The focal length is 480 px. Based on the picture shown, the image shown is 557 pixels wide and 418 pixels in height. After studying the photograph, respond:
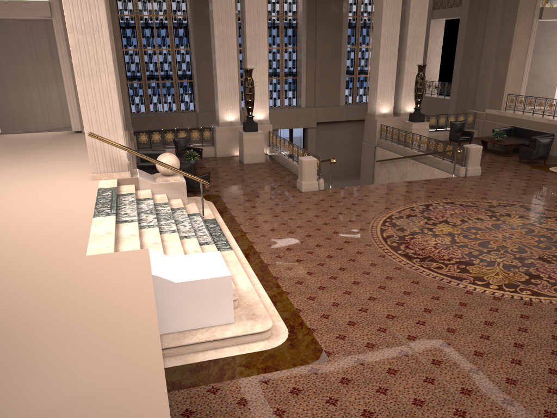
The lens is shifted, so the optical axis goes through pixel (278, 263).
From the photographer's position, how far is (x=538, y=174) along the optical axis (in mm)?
13477

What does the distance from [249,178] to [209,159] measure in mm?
3047

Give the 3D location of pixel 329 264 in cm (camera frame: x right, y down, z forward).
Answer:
(86, 0, 806)

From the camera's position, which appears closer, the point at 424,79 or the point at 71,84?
the point at 71,84

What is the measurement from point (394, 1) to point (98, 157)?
1213 cm

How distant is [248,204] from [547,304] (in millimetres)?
6652

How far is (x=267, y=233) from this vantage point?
945 cm

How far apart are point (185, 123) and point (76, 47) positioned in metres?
13.6

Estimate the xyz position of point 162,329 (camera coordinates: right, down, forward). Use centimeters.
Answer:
(-140, 79, 582)

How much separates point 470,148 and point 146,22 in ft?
49.9

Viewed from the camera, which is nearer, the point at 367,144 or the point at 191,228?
the point at 191,228

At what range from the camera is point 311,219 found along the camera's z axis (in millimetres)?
10174

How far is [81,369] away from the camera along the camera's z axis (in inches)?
152

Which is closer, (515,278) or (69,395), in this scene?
(69,395)

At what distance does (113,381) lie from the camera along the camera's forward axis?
12.2 feet

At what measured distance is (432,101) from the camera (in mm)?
22351

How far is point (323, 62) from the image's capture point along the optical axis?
2292 centimetres

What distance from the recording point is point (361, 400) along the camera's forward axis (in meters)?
4.93

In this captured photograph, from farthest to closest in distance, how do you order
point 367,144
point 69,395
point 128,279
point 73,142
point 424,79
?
point 367,144 → point 424,79 → point 73,142 → point 128,279 → point 69,395

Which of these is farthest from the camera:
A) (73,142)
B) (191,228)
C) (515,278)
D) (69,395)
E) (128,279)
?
(73,142)

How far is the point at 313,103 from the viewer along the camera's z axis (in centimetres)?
2357

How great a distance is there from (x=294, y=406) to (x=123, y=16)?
817 inches

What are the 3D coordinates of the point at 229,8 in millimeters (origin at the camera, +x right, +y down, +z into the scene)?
(-1509, -7901, 14853)
